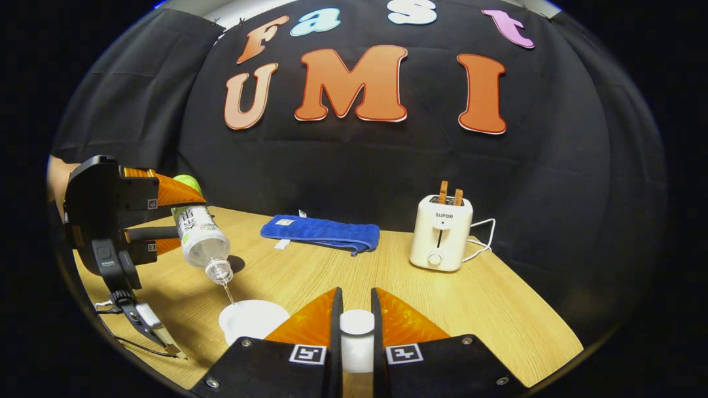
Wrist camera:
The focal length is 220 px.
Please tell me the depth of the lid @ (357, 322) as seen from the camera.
101 millimetres
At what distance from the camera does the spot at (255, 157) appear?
667 millimetres
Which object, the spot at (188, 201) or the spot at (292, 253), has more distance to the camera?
the spot at (292, 253)
